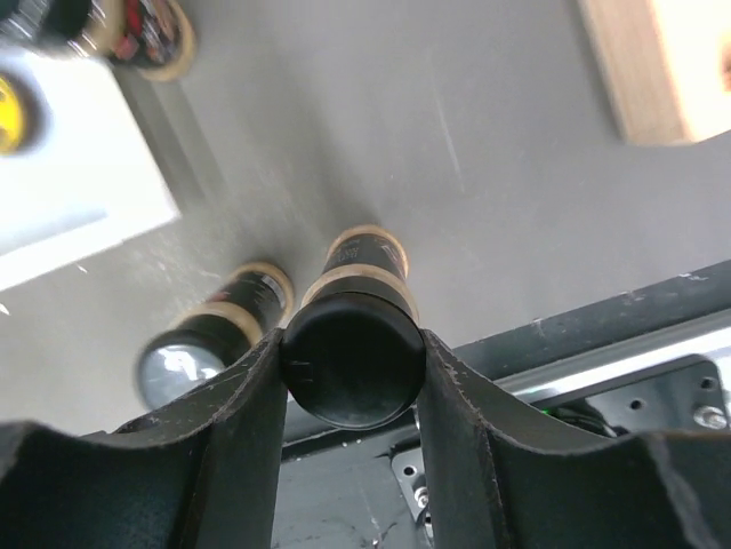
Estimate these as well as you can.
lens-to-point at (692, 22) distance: 16.6cm
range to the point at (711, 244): 24.1cm
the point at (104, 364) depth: 28.2cm
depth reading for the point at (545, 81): 22.2cm
